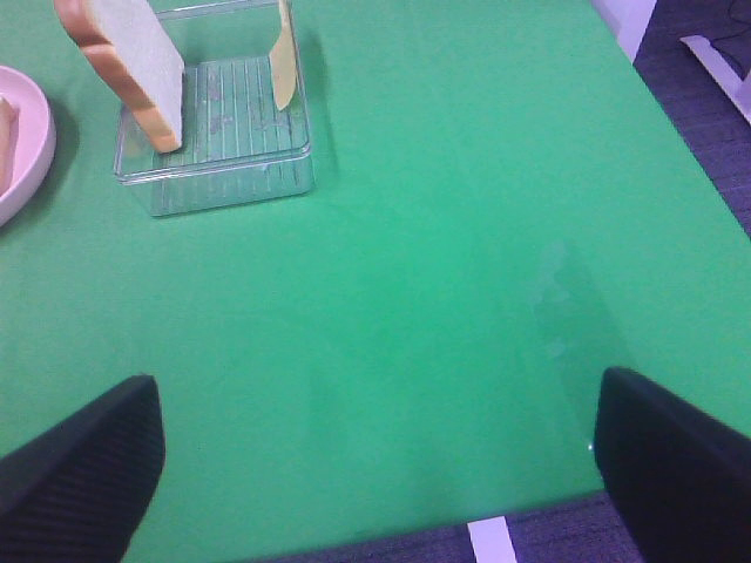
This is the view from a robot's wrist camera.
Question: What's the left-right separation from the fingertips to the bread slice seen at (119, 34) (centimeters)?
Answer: left: 16.3 centimeters

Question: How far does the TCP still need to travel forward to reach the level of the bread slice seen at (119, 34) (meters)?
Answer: about 0.321 meters

